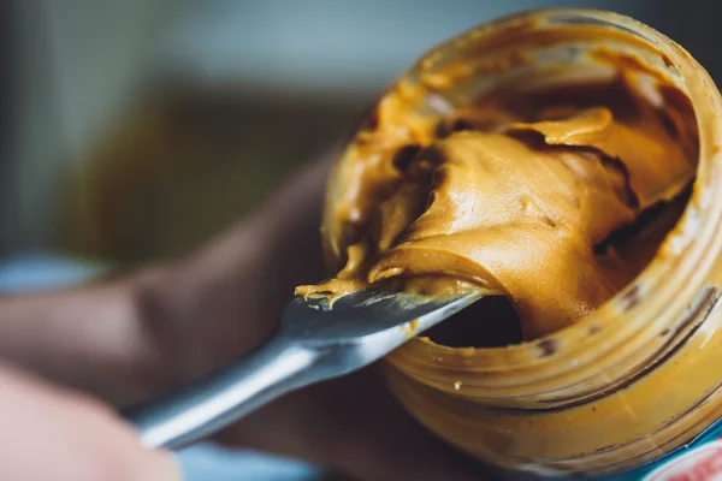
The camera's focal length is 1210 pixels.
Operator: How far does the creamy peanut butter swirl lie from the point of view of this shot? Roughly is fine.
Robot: ~212 mm
